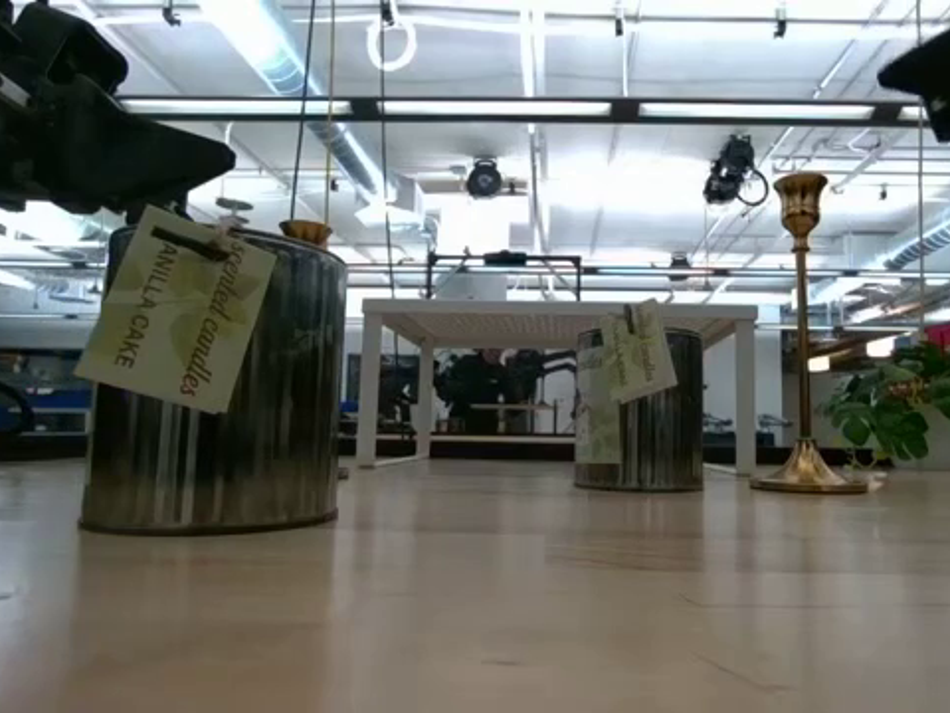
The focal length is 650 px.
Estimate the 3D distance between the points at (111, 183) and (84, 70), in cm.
8.8
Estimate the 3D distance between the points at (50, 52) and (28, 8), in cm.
3.2
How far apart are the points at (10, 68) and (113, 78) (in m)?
0.06
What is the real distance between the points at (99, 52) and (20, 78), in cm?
5.3
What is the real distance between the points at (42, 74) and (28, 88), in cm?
1.5
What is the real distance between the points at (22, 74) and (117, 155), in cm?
7.1
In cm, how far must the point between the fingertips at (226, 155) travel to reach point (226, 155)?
0.4
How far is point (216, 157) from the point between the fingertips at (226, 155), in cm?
0.9
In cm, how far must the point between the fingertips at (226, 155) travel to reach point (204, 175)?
1.8
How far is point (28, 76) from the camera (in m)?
0.36
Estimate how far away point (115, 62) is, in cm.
41.1
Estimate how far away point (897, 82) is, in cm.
38.9
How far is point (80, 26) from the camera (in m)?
0.38
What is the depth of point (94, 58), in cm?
39.6
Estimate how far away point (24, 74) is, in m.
0.36
